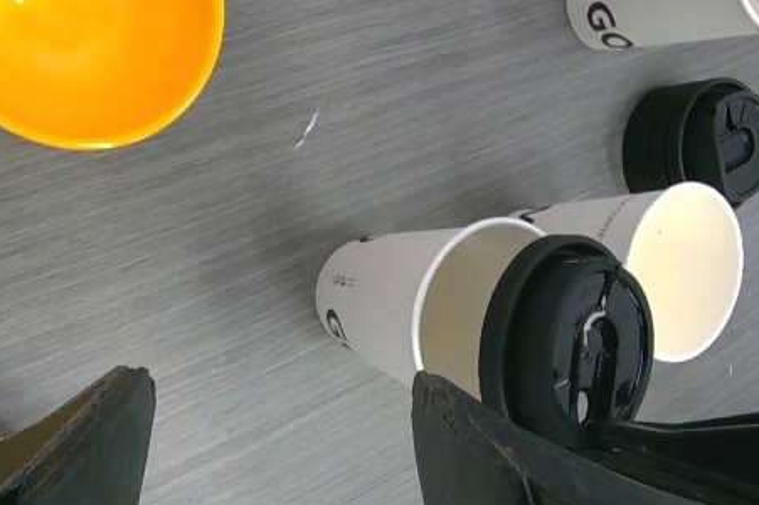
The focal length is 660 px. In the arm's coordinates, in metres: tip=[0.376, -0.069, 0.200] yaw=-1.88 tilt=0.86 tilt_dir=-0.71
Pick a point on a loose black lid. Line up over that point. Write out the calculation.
Loose black lid: pixel (699, 140)
Spot straight below the gripper: (125, 302)
Offset right in the picture ≈ 0.341 m
Offset up in the picture ≈ 0.089 m
Picture right, in the arm's axes = (cos(yaw), sin(yaw)) = (cos(-1.88), sin(-1.88)) = (-0.304, -0.953)
Picture up, in the arm's axes = (-sin(yaw), cos(yaw)) = (0.953, -0.304)
Move = offset right * picture right + offset up * picture up = 0.341 * (-0.304, -0.953) + 0.089 * (0.953, -0.304) = (-0.019, -0.352) m
New position = tip + move = (0.376, -0.069) + (-0.019, -0.352) = (0.357, -0.421) m
Distance to move = sqrt((-0.019)^2 + (-0.352)^2) = 0.353 m
Lined up already (within 0.02 m)? 0.353 >= 0.02, so no
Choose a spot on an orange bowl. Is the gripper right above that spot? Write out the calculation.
Orange bowl: pixel (61, 10)
Spot straight below the gripper: (125, 302)
Offset right in the picture ≈ -0.027 m
Offset up in the picture ≈ 0.125 m
Picture right, in the arm's axes = (cos(yaw), sin(yaw)) = (cos(-1.88), sin(-1.88)) = (-0.304, -0.953)
Picture up, in the arm's axes = (-sin(yaw), cos(yaw)) = (0.953, -0.304)
Move = offset right * picture right + offset up * picture up = -0.027 * (-0.304, -0.953) + 0.125 * (0.953, -0.304) = (0.127, -0.012) m
New position = tip + move = (0.376, -0.069) + (0.127, -0.012) = (0.503, -0.081) m
Distance to move = sqrt(0.127^2 + (-0.012)^2) = 0.128 m
Lined up (within 0.02 m)? 0.128 >= 0.02, so no
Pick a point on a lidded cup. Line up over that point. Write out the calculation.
Lidded cup: pixel (386, 305)
Spot straight below the gripper: (125, 302)
Offset right in the picture ≈ 0.093 m
Offset up in the picture ≈ 0.002 m
Picture right, in the arm's axes = (cos(yaw), sin(yaw)) = (cos(-1.88), sin(-1.88)) = (-0.304, -0.953)
Picture up, in the arm's axes = (-sin(yaw), cos(yaw)) = (0.953, -0.304)
Move = offset right * picture right + offset up * picture up = 0.093 * (-0.304, -0.953) + 0.002 * (0.953, -0.304) = (-0.026, -0.089) m
New position = tip + move = (0.376, -0.069) + (-0.026, -0.089) = (0.350, -0.158) m
Distance to move = sqrt((-0.026)^2 + (-0.089)^2) = 0.093 m
Lined up already (within 0.02 m)? 0.093 >= 0.02, so no
